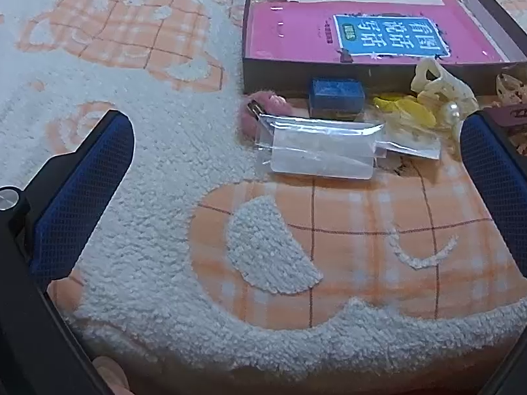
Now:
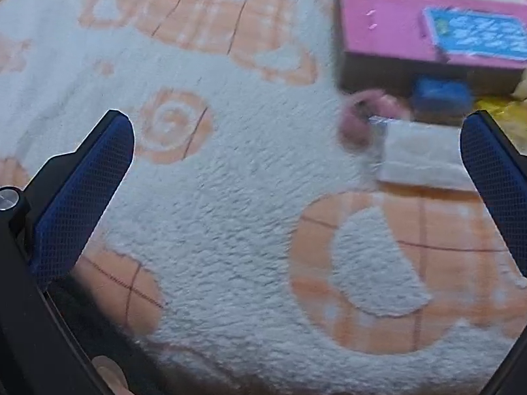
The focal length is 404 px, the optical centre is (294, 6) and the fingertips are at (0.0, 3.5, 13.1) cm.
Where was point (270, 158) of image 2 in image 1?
[173, 155]
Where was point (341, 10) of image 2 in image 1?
[251, 23]
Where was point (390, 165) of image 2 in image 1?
[282, 157]
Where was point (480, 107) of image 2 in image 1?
[376, 103]
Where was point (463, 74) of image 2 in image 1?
[362, 73]
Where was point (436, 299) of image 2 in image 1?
[327, 278]
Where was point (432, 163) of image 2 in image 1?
[323, 155]
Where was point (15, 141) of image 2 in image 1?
out of view
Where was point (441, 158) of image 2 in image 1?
[332, 150]
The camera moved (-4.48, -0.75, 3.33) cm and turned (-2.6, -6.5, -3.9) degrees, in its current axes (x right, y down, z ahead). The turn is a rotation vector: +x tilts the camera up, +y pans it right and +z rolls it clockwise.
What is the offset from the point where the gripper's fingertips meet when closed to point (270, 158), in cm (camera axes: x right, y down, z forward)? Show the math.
Match in image 1: (173, 155)
Lens distortion: too large to triangulate
Depth ≈ 23.9 cm
Right of the camera ≈ -1.5 cm
Down from the camera ≈ 9.5 cm
From the fingertips = (right, down, depth) - fingertips = (-1.5, 9.5, 23.9) - (0.0, 3.5, 13.1) = (-1.5, 6.0, 10.8) cm
If I closed now, would that point be between the fingertips? no
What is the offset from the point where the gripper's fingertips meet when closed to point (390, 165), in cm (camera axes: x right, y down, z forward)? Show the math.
Match in image 1: (282, 157)
Lens distortion: too large to triangulate
Depth ≈ 22.7 cm
Right of the camera ≈ 5.9 cm
Down from the camera ≈ 9.7 cm
From the fingertips = (right, down, depth) - fingertips = (5.9, 9.7, 22.7) - (0.0, 3.5, 13.1) = (5.9, 6.2, 9.6) cm
If I closed now, would that point be between the fingertips? no
